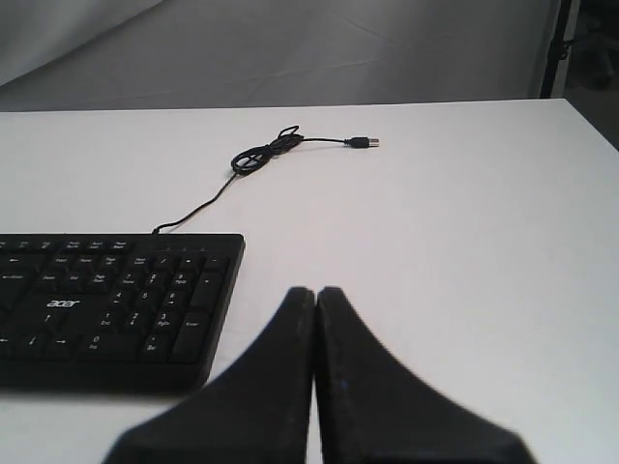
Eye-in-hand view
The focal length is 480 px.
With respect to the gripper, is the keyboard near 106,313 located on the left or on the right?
Left
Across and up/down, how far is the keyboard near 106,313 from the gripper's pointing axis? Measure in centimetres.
Left by 13.5 centimeters; down by 10.3 centimeters
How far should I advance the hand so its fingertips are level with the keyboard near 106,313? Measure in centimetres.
Approx. 18.0 centimeters
